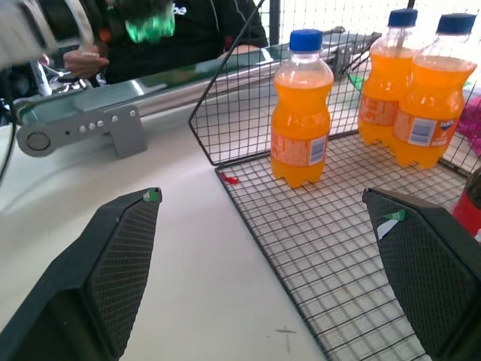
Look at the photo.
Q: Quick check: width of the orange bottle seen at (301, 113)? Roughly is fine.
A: around 54 millimeters
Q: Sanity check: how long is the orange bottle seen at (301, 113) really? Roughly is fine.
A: around 162 millimeters
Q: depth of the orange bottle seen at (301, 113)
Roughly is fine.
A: around 292 millimeters
